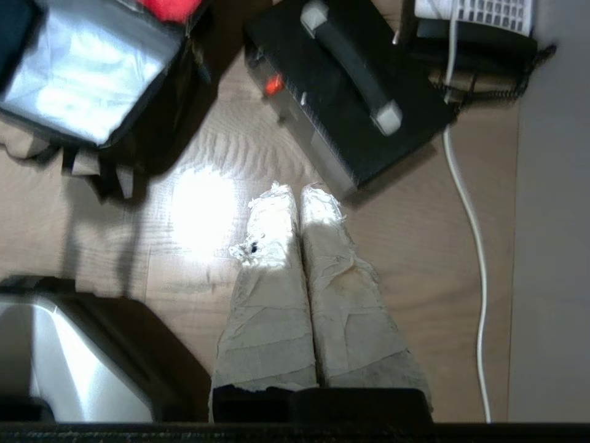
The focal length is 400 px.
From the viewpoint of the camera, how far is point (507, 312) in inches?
27.47

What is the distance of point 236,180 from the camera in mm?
667

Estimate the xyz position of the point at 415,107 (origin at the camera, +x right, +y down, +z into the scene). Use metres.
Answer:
(0.159, -0.152, 0.543)

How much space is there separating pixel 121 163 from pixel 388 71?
0.39m

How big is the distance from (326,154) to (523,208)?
370 millimetres

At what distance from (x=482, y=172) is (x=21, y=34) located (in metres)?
0.80

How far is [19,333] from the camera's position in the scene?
1.261 ft

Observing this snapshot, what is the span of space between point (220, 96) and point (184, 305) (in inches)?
14.22

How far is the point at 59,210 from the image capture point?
0.63m

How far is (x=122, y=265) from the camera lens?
25.09 inches

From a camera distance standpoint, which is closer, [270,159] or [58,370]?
[58,370]

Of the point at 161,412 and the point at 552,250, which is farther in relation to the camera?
the point at 552,250

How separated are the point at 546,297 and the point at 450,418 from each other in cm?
25.7

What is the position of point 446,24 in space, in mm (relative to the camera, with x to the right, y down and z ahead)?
(238, -313, 647)

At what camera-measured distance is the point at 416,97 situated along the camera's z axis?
1.789 ft

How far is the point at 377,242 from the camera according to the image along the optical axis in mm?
685

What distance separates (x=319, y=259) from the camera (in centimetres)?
9.2

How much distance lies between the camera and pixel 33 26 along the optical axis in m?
0.62

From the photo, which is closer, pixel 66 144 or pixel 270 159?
pixel 66 144

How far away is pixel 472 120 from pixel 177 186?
0.52m

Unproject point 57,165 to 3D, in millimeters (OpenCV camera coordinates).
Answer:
(-406, -96, 637)
